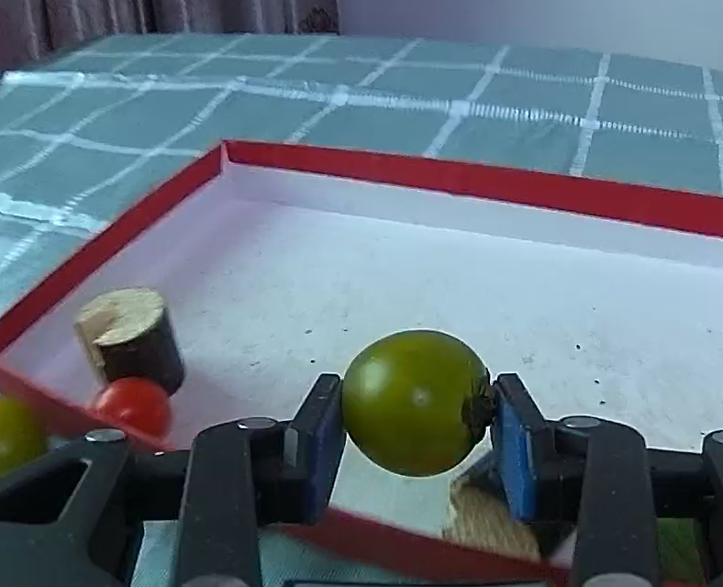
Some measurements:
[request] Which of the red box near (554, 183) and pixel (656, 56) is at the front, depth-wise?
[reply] the red box near (554, 183)
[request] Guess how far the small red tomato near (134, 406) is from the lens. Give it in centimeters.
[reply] 21.4 centimeters
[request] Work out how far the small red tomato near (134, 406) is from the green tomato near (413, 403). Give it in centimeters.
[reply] 12.1 centimeters
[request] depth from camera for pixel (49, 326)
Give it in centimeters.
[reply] 26.7 centimeters
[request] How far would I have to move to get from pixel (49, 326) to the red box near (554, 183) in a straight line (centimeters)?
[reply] 23.2 centimeters
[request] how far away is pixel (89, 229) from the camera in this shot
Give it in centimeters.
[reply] 35.9 centimeters
